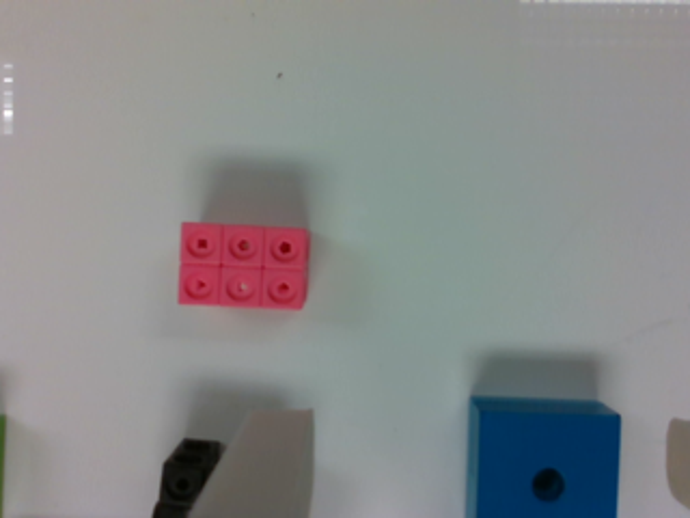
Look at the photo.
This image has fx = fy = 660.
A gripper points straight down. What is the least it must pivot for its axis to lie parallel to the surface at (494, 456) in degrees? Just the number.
87
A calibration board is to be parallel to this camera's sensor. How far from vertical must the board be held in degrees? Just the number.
89
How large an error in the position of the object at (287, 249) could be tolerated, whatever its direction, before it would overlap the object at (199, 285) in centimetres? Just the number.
2.1
